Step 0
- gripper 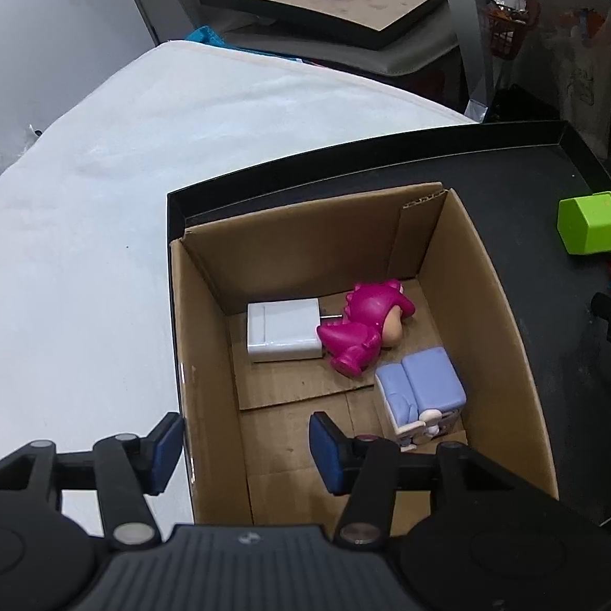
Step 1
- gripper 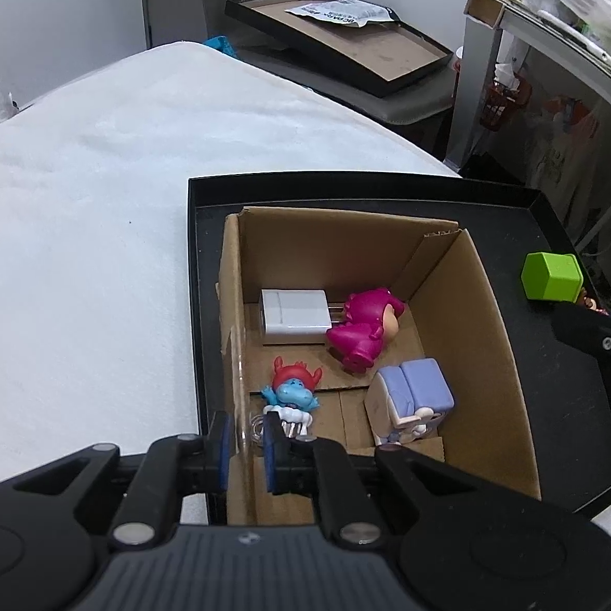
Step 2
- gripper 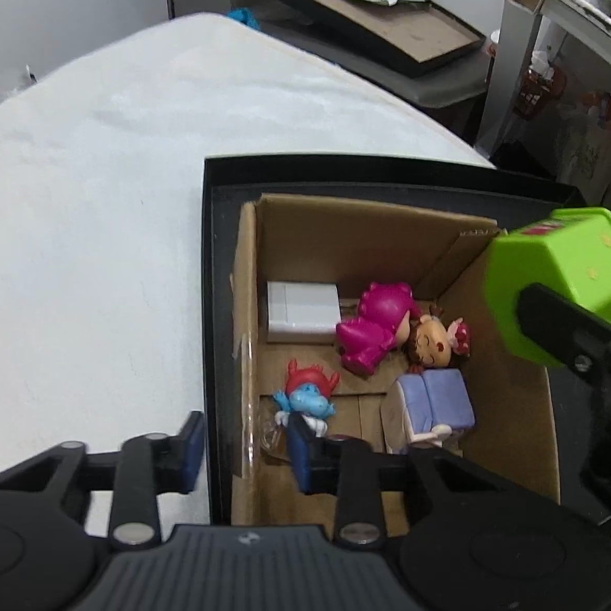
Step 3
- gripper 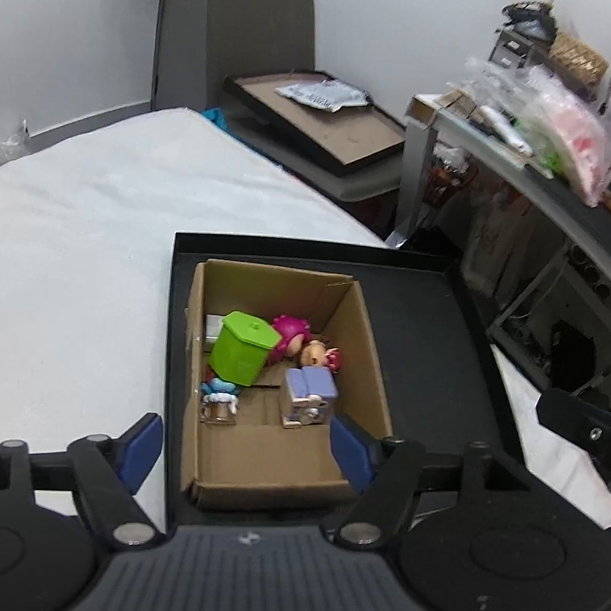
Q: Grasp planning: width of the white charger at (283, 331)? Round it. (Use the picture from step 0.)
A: Somewhere near 4 centimetres.
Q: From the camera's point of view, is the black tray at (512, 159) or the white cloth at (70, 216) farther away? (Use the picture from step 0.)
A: The white cloth is more distant.
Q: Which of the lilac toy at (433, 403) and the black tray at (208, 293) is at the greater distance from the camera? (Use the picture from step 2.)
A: That would be the black tray.
